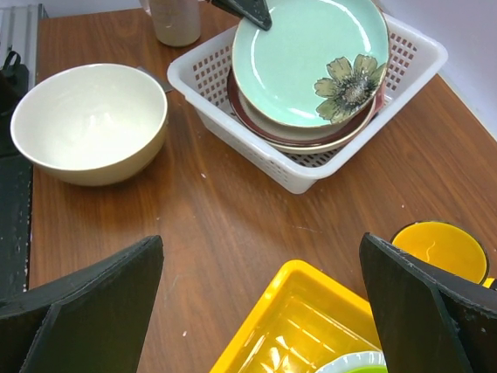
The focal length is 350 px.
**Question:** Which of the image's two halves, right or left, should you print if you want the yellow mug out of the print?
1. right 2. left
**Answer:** 2. left

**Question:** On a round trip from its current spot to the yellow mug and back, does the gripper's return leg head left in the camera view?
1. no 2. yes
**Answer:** 2. yes

